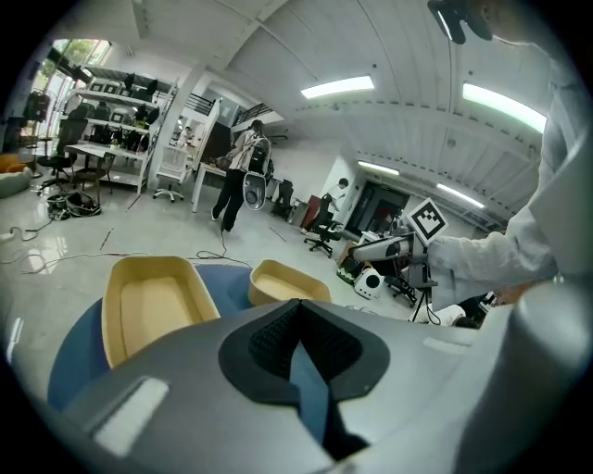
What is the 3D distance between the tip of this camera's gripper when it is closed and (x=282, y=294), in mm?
192

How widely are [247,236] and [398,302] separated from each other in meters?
2.780

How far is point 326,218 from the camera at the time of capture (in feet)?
8.899

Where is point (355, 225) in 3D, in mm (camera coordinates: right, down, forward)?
(2256, -298, 5396)

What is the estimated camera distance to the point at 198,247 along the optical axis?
4.083 feet

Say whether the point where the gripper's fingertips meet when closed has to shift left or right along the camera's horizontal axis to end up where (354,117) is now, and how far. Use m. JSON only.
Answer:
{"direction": "right", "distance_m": 1.125}

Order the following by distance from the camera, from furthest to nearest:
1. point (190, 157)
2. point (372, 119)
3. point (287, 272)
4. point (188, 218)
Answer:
point (190, 157)
point (372, 119)
point (188, 218)
point (287, 272)

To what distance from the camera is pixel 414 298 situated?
6.874 feet

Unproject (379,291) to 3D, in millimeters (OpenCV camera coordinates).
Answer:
(1393, 1018, 2136)

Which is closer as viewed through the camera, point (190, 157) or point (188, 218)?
point (188, 218)

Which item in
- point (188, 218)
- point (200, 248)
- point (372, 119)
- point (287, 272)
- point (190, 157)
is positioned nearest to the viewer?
point (287, 272)

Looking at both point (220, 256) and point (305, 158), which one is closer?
point (220, 256)

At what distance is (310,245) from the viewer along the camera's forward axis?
2848 mm

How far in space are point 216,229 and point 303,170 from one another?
10.756 feet

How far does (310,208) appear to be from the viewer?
3.860m

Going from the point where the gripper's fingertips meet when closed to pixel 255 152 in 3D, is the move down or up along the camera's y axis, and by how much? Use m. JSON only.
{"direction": "up", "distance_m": 1.056}

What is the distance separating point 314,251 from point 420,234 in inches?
98.18

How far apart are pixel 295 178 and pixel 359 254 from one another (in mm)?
4433

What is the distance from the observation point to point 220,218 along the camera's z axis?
2.100m

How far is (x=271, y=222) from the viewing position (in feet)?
10.525

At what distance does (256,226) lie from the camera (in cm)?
254.3

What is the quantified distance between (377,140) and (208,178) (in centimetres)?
411.3

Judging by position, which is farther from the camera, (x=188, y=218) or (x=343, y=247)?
(x=343, y=247)

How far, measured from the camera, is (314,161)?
12.809 ft

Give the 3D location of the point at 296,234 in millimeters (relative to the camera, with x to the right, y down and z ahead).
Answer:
(-51, 42, 3164)

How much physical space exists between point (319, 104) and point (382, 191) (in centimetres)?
385.5

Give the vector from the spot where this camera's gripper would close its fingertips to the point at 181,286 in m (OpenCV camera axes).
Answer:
(-0.191, 0.030, 0.062)
